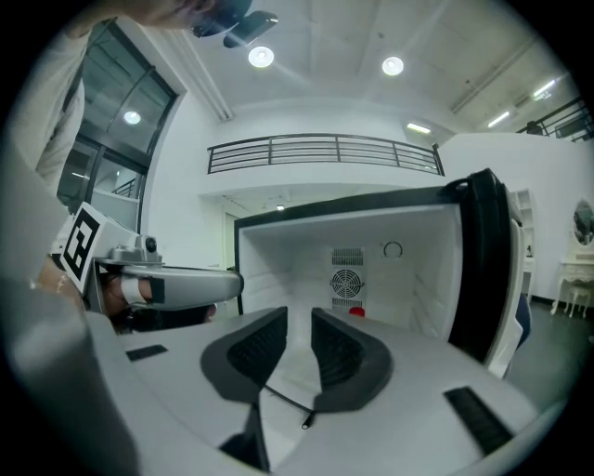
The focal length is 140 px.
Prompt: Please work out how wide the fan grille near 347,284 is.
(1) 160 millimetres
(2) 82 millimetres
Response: (2)

